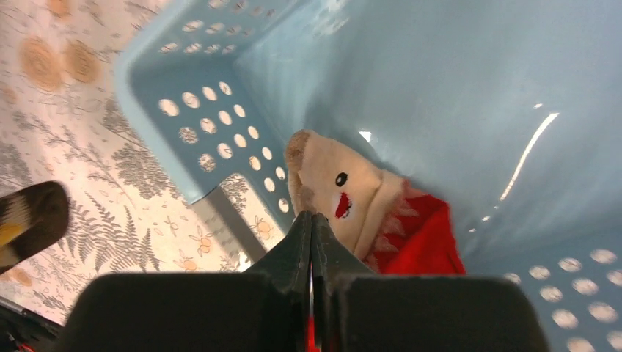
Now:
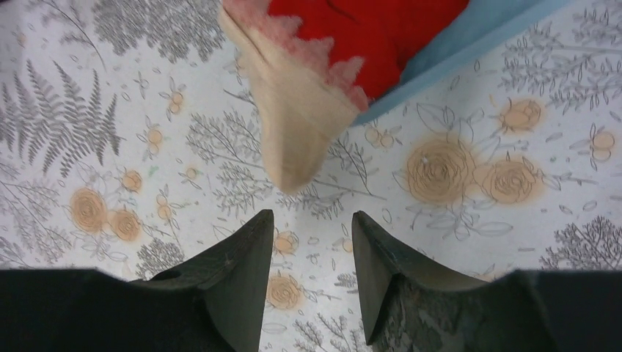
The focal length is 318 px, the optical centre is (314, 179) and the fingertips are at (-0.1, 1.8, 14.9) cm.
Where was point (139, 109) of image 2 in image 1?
[172, 243]
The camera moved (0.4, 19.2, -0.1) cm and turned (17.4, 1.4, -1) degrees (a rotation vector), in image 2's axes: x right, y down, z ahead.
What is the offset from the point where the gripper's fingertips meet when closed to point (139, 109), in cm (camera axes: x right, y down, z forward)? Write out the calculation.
Same point in image 1: (172, 243)
Lens distortion: small
Corrected for the turn = (172, 243) rotated by (-17.4, -1.4, 1) degrees = (143, 352)
Parallax in y = 352 - 109 = 243 px
Pixels from centre = 352 - 179 = 173 px
Depth = (focal length * move down - pixels from centre * move ahead) / parallax = (318 * 19.2 - 173 * (-0.1)) / 243 = (6105.6 - (-17.3)) / 243 = 6122.9 / 243 = 25.2 cm
Right of the camera = (x - centre x) * depth / focal length = (139 - 314) * 25.2 / 318 = -13.9 cm
Down from the camera = (y - centre y) * depth / focal length = (109 - 179) * 25.2 / 318 = -5.5 cm
Offset = (right, down, depth) - fingertips = (-13.9, -5.5, 25.2) - (-0.1, 1.8, 14.9) = (-13.8, -7.3, 10.3) cm
Is that point where the fingertips would close? no
